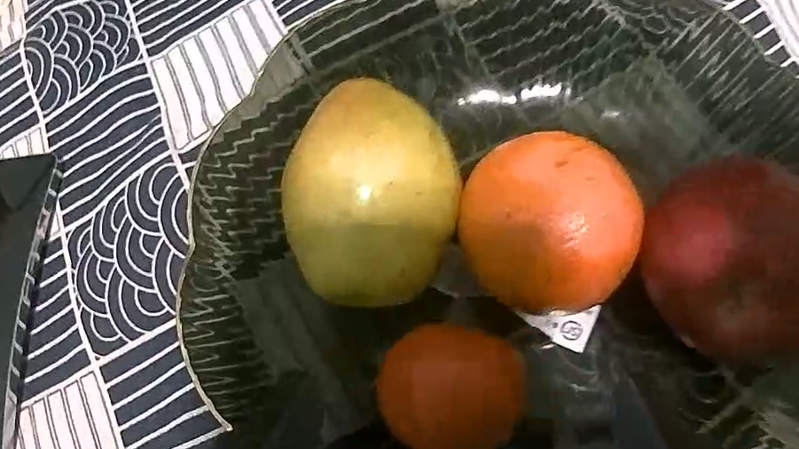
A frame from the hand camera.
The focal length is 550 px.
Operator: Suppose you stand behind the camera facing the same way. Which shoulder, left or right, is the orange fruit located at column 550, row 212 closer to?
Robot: right
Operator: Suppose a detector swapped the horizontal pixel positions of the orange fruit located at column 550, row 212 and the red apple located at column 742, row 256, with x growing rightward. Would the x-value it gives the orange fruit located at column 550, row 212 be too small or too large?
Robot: too large
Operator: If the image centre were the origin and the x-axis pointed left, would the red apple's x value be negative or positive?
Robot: negative
